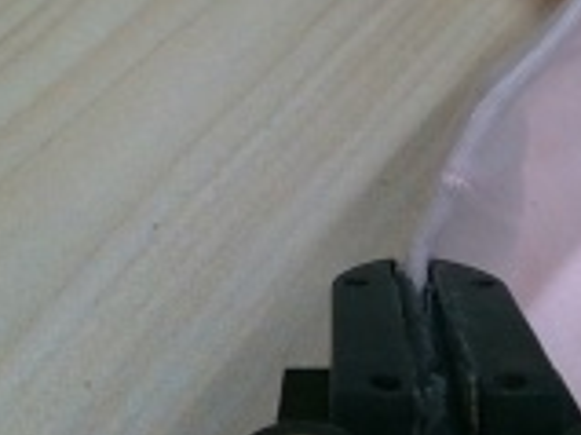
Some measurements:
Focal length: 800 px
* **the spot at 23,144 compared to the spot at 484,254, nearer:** the spot at 484,254
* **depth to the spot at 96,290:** 13.2 cm
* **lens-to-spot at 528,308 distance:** 11.3 cm
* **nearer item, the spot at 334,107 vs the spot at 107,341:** the spot at 107,341
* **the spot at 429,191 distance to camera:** 14.1 cm
